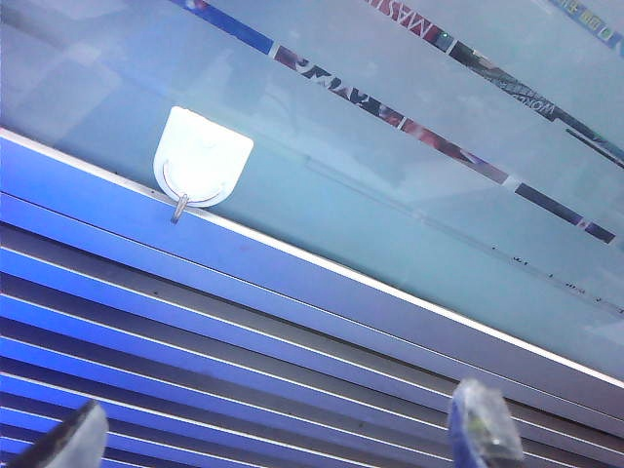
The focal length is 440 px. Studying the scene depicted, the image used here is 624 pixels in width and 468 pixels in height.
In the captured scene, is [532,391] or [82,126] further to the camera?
[532,391]

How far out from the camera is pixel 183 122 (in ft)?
0.997

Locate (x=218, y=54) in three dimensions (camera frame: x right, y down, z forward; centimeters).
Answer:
(-6.5, -11.7, 29.1)

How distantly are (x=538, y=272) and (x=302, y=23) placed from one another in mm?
300

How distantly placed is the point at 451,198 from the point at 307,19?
0.578 ft

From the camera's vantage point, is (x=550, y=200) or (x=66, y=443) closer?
(x=66, y=443)

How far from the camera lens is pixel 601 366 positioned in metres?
0.477

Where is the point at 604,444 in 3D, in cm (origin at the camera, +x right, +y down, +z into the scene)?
(33.5, 24.6, 51.5)

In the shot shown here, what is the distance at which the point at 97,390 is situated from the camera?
357 millimetres

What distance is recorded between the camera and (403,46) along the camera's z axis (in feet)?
0.981

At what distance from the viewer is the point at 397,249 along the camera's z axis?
0.380m

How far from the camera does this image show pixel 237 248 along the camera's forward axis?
13.69 inches

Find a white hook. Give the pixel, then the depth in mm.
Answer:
[200,162], 316 mm

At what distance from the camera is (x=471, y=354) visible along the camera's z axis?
0.430m

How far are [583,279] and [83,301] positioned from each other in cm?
43.6

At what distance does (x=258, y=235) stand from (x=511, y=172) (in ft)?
0.681

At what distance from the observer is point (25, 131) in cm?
30.4
